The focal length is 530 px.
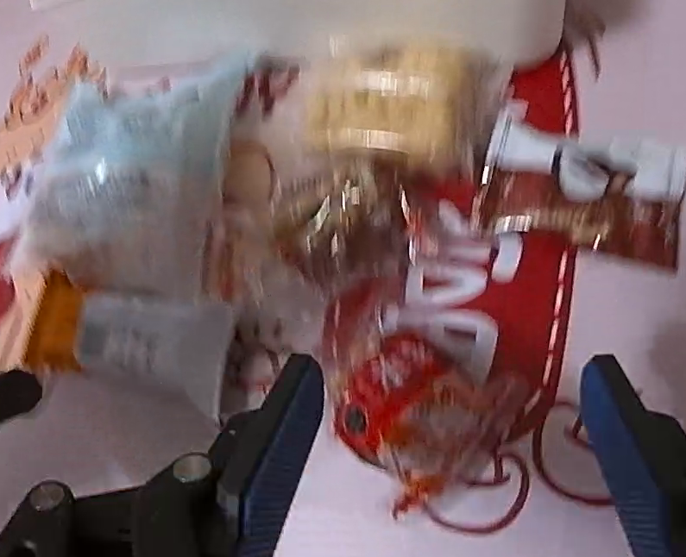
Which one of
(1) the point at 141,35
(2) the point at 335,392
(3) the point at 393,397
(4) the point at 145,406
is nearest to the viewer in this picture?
(3) the point at 393,397

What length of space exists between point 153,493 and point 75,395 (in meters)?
0.191

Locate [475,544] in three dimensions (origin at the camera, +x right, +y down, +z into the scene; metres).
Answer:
(0.041, 0.092, 0.160)

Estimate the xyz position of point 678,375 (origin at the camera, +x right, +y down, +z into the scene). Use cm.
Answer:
(11.4, 3.7, 15.5)

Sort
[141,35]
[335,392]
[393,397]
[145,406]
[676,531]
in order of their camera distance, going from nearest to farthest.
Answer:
[676,531], [393,397], [335,392], [145,406], [141,35]

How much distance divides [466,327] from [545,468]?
0.193ft

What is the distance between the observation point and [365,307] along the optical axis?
202mm

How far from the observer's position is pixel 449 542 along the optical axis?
0.535ft

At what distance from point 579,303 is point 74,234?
0.737 ft

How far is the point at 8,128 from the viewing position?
1.162 feet

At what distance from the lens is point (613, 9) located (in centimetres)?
21.6

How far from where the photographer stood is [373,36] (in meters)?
0.219

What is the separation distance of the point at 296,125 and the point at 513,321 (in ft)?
0.456

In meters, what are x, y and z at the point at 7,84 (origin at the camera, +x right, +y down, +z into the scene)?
(-0.317, -0.161, 0.388)

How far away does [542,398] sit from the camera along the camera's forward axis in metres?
0.170

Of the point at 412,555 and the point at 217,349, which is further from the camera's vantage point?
the point at 217,349

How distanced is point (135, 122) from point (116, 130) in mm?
13

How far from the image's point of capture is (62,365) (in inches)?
9.22

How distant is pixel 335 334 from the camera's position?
0.203m

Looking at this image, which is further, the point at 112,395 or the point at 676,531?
the point at 112,395

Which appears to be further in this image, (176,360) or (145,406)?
(145,406)

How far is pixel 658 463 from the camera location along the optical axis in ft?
0.236
